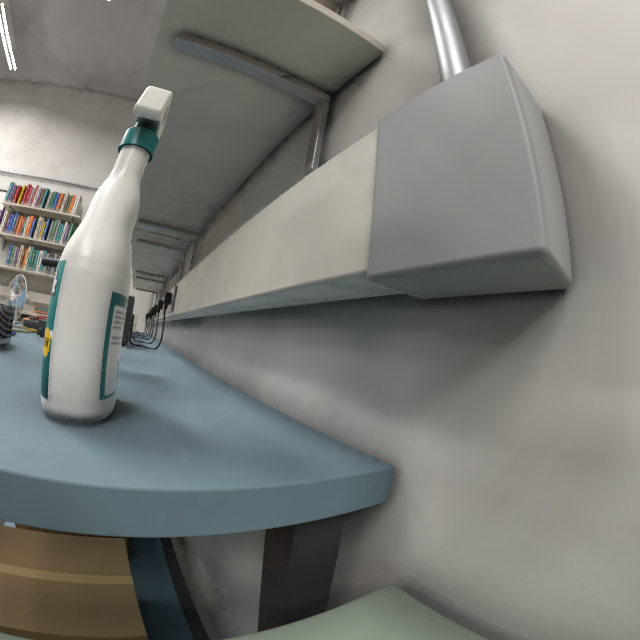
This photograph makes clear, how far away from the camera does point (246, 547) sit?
0.355 metres

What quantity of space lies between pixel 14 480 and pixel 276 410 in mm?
268

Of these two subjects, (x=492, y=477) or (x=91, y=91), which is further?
(x=91, y=91)

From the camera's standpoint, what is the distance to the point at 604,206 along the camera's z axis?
0.101 metres

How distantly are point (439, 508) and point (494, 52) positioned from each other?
0.327 meters

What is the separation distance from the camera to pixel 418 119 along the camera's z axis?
5.84 inches

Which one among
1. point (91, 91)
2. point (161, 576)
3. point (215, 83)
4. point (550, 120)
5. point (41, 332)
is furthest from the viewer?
point (91, 91)

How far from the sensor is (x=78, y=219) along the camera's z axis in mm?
2730

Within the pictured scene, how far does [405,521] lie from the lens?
170 millimetres

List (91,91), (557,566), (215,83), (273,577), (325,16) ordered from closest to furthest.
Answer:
1. (557,566)
2. (273,577)
3. (325,16)
4. (215,83)
5. (91,91)

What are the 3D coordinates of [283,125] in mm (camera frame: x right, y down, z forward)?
(-60, -318, 441)

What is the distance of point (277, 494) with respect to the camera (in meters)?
0.138

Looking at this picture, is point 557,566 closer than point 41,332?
Yes

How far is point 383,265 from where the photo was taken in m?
0.158

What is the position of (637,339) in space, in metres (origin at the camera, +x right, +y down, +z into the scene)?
(0.137, 0.008, 0.085)

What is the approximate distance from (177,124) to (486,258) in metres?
0.555

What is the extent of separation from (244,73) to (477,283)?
41.0 cm

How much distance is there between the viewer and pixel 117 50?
2134mm

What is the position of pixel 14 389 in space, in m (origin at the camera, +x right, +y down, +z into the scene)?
(-0.240, 0.055, 0.157)

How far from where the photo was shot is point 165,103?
0.185 m

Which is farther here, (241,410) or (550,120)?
(241,410)

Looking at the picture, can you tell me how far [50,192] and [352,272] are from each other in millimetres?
4129

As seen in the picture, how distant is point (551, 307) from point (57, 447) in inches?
10.04
